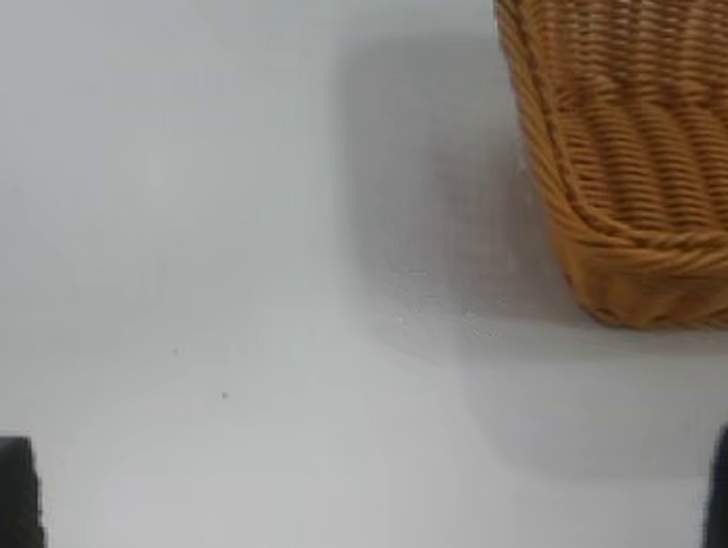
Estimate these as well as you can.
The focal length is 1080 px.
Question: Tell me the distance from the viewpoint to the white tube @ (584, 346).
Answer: I can't tell, because I don't see any white tube.

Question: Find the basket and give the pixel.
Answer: (626, 248)

